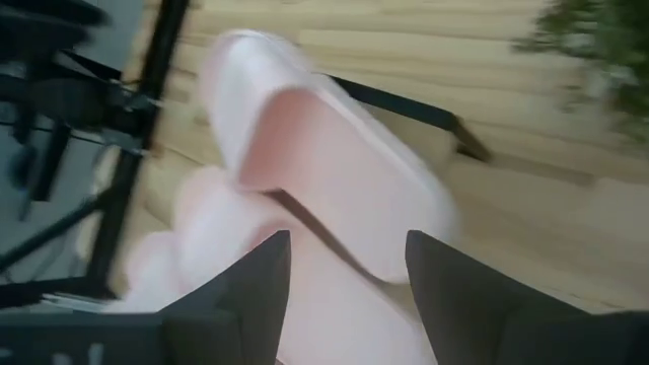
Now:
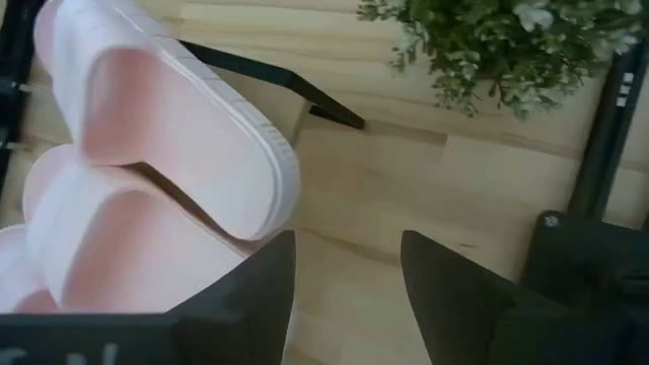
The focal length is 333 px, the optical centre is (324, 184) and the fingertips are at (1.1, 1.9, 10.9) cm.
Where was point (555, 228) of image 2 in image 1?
out of view
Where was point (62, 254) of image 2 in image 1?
[212, 270]
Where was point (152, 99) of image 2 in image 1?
[304, 133]
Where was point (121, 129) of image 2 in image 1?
[270, 159]
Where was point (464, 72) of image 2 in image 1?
out of view
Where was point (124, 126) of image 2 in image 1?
[274, 156]
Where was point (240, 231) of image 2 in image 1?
[382, 272]
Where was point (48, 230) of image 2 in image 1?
[201, 247]
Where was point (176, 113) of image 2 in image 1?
[328, 147]
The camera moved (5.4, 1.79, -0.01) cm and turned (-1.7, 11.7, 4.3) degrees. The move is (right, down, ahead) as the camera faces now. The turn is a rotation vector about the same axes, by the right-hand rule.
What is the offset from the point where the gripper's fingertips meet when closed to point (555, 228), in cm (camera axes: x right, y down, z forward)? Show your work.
Same point in image 1: out of view, so can't triangulate
Depth by eye ≈ 27.9 cm
Right of the camera ≈ 19.6 cm
Down from the camera ≈ 3.8 cm
From the fingertips = (right, down, depth) − fingertips = (19.6, 3.8, 27.9) − (1.1, 1.9, 10.9) = (18.5, 1.9, 17.0) cm
Between the fingers? no
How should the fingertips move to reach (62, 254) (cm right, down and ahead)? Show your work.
Same point in image 1: (212, 270)
Lens distortion: small
Corrected for the turn = (212, 270) rotated by (1.7, -11.7, -4.3) degrees = (138, 279)
Shift in x = 138 − 62 = 76 px
Pixels from centre = 138 − 324 = -186 px
Depth = (focal length × move right − pixels from centre × move ahead) / shift = (333 × 5.4 − (-186) × (-0.01)) / 76 = (1798.2 − 1.86) / 76 = 1796.34 / 76 = 23.6 cm
Right of the camera ≈ -18.8 cm
Down from the camera ≈ 5.1 cm
From the fingertips = (right, down, depth) − fingertips = (-18.8, 5.1, 23.6) − (1.1, 1.9, 10.9) = (-19.9, 3.2, 12.7) cm
Between the fingers? no
